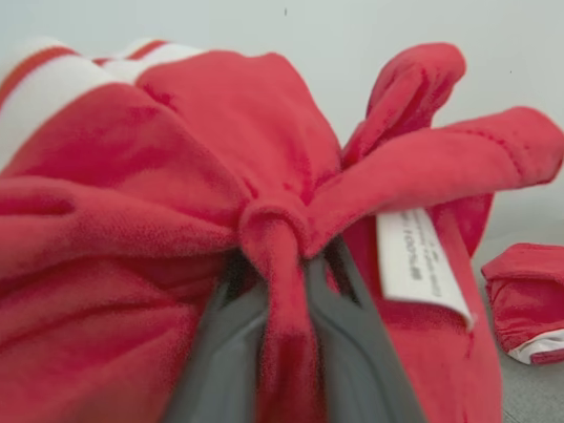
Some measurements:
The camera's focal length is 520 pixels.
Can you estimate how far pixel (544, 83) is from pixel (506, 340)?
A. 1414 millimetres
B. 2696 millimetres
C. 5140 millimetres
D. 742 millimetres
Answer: D
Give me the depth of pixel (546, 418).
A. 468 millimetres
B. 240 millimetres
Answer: A
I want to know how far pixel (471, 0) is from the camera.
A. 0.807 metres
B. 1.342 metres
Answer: A
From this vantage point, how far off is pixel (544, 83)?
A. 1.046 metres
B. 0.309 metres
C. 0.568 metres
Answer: A
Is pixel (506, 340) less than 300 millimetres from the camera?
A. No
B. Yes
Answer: A
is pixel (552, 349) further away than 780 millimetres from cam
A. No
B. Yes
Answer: A
